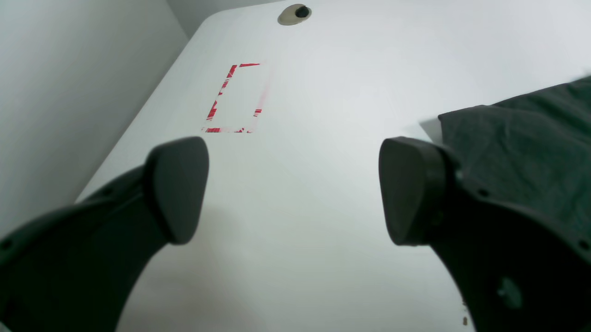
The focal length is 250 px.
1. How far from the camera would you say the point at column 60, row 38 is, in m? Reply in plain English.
I'd say 0.413 meters.
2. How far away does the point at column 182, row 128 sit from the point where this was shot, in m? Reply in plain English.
0.386 meters or so.
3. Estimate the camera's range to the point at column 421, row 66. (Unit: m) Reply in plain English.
The depth is 0.325 meters.
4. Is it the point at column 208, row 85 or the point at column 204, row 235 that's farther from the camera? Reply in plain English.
The point at column 208, row 85 is the more distant one.
